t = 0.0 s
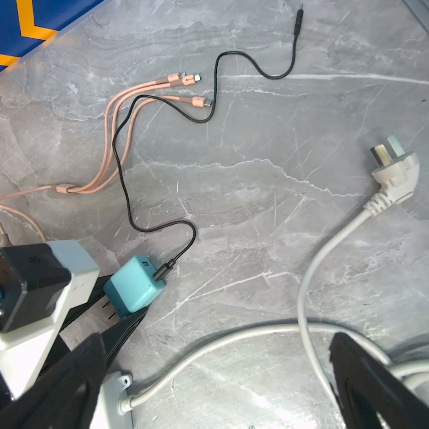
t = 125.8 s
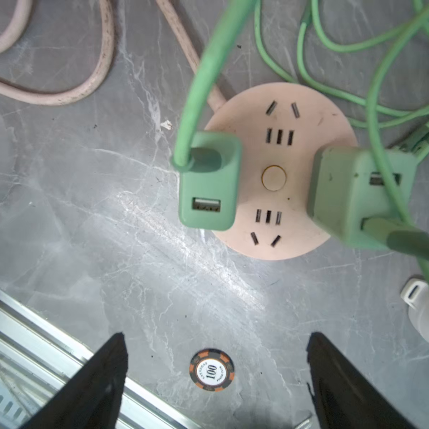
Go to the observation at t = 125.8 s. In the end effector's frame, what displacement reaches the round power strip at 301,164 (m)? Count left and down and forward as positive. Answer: (-0.049, -0.046, 0.078)
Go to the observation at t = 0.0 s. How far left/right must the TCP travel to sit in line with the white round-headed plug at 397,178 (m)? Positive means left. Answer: -0.141
